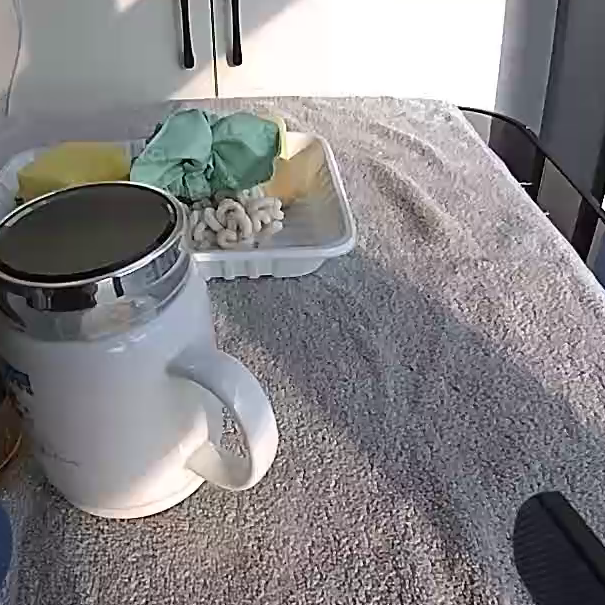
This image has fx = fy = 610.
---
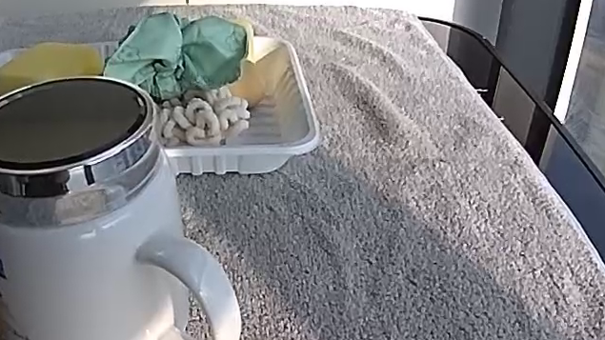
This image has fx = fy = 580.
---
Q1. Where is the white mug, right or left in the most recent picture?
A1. Left.

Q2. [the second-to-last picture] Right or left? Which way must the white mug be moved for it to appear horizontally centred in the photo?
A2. Right.

